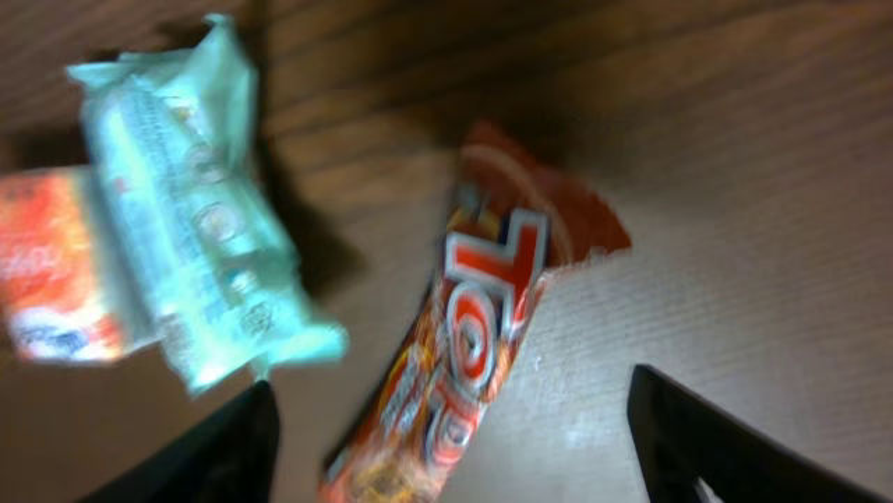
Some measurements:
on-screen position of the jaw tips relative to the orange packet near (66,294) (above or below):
below
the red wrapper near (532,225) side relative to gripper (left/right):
right
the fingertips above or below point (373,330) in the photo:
below
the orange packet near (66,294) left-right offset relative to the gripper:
left 14.0 cm
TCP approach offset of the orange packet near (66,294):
7.2 cm
